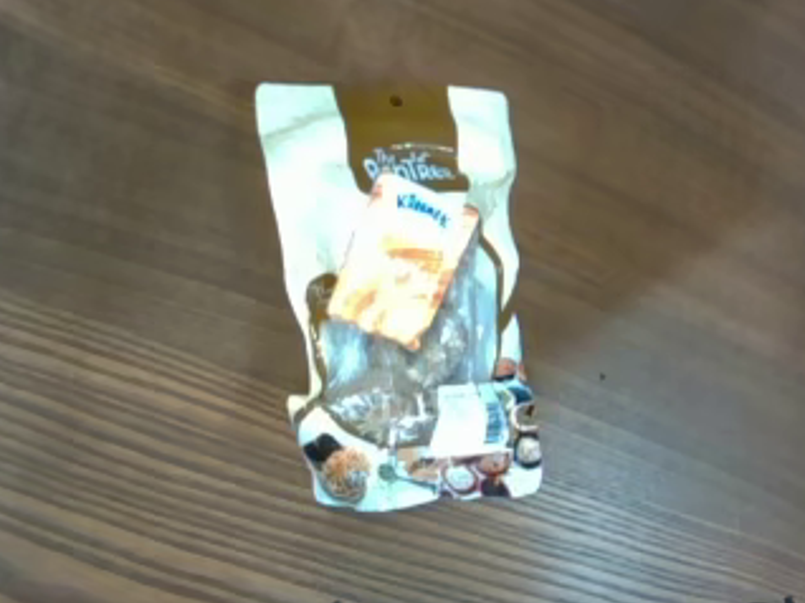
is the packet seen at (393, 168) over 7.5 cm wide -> yep
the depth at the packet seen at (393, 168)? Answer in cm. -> 43.0 cm
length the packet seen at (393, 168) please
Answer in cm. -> 22.0 cm
